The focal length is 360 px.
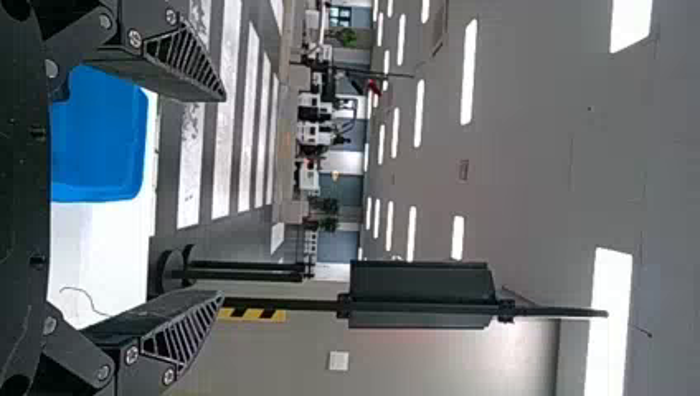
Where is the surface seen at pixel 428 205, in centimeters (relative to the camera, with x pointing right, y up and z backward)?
(124.0, -15.0, -572.3)

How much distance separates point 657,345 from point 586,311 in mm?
458

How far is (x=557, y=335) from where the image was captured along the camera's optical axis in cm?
243.5

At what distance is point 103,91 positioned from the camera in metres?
0.370

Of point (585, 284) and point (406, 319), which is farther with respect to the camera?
point (585, 284)

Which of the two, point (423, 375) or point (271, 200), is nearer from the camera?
point (423, 375)

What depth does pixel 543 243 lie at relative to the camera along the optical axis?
269.5 centimetres

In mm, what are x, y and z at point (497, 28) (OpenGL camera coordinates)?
(1509, 1723, -3647)

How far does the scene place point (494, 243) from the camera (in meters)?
3.470

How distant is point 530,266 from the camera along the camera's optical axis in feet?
9.357

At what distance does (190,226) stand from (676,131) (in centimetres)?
295.5

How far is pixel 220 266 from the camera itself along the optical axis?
101.87 inches

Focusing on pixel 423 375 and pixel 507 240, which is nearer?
pixel 423 375

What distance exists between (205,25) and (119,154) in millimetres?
2795

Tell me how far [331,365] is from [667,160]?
2.198 m

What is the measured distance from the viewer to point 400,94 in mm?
8384

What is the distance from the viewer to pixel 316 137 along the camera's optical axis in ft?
31.026
